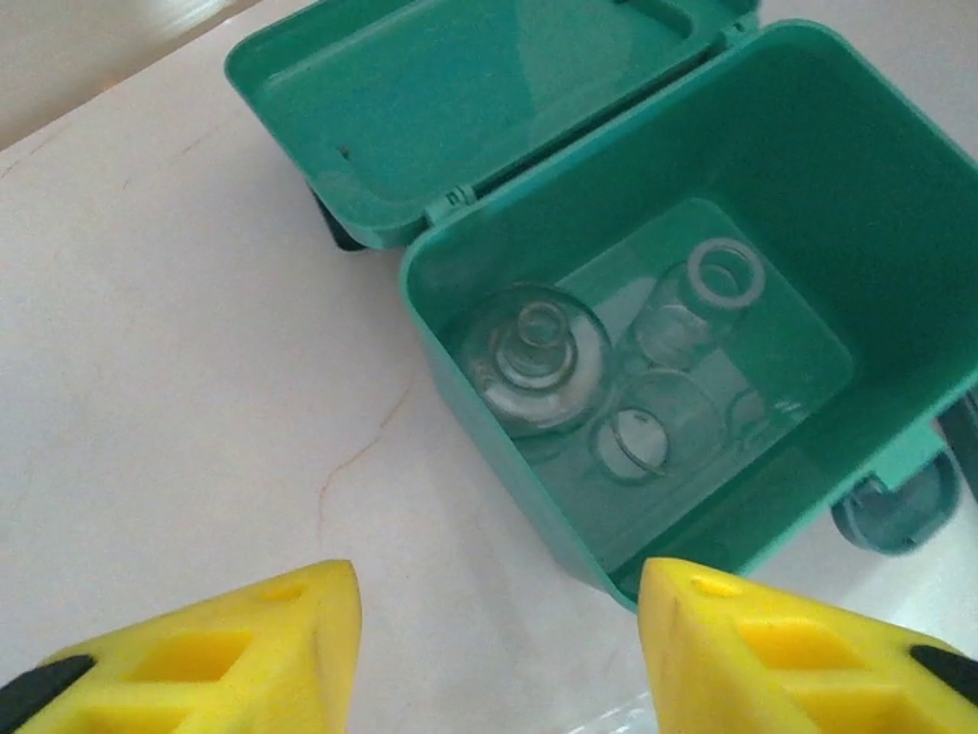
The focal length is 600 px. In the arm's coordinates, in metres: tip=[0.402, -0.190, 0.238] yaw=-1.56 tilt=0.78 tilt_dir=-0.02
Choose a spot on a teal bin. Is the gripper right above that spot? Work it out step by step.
Teal bin: pixel (538, 141)
Where the gripper would land: (488, 579)
Gap right in the picture ≈ 0.020 m
Gap up in the picture ≈ 0.166 m
Picture right, in the arm's axes = (cos(yaw), sin(yaw)) = (cos(-1.56), sin(-1.56)) = (0.011, -1.000)
Picture up, in the arm's axes = (-sin(yaw), cos(yaw)) = (1.000, 0.011)
Move = gap right × picture right + gap up × picture up = 0.020 × (0.011, -1.000) + 0.166 × (1.000, 0.011) = (0.166, -0.018) m
Goal = tip + move = (0.402, -0.190) + (0.166, -0.018) = (0.568, -0.208) m
Length of the move = √(0.166² + (-0.018)²) = 0.167 m
Lined up (within 0.02 m)? 0.167 ≥ 0.02, so no
